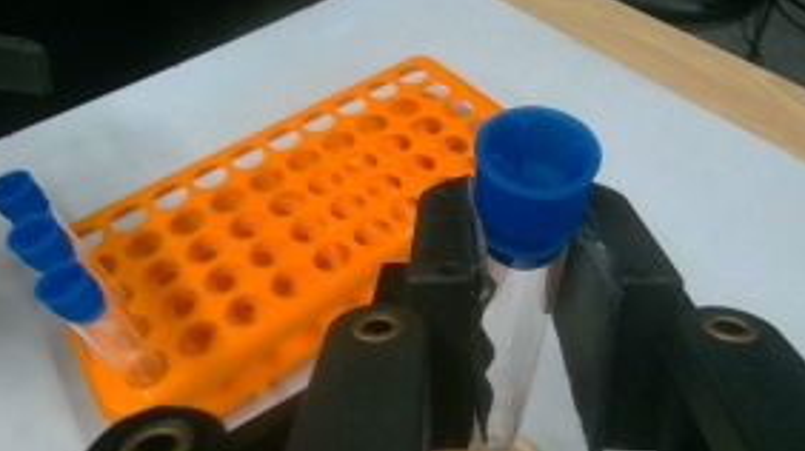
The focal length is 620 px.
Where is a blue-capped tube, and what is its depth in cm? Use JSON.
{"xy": [72, 292], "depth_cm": 19.8}
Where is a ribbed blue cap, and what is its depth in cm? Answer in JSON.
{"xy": [18, 198], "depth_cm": 22.2}
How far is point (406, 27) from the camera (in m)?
0.51
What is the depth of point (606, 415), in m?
0.08
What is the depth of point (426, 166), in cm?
33.6
